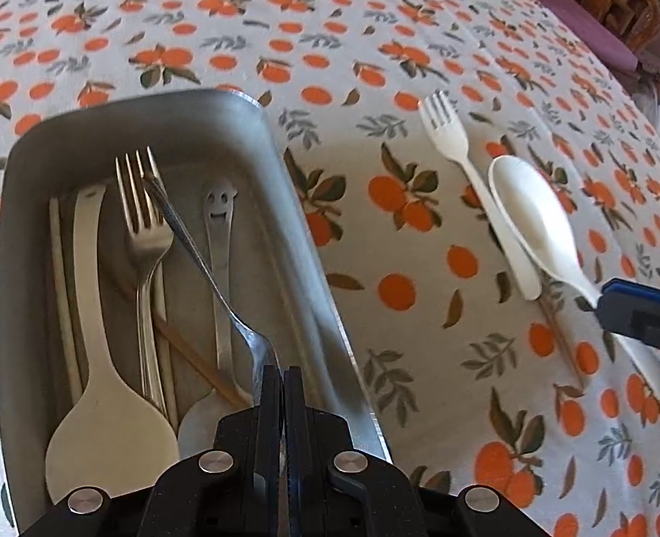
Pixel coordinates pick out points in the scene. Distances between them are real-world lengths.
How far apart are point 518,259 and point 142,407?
0.218 m

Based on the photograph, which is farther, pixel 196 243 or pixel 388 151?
pixel 388 151

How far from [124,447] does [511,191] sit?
187 mm

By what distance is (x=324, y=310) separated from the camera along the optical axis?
149mm

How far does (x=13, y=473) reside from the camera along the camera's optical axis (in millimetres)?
92

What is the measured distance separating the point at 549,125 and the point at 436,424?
29.7 centimetres

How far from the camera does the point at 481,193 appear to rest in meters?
0.255

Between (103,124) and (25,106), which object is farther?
(25,106)

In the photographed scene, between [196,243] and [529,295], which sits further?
[529,295]

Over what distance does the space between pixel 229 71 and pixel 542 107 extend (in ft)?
0.954

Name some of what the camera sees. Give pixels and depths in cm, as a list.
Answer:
- steel fork [144,234]: 18.6 cm
- pale rice paddle [99,357]: 14.7 cm
- smiley-face spoon [219,234]: 20.3 cm

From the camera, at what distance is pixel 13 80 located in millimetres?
229

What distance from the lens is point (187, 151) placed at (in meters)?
0.207

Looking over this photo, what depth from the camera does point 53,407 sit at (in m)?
0.140

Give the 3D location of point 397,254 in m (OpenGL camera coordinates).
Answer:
(0.036, 0.008, -0.224)

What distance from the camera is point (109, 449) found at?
12.7 cm

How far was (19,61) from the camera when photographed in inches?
9.45

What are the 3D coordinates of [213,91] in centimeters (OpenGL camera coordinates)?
(-5.3, 8.4, -18.0)
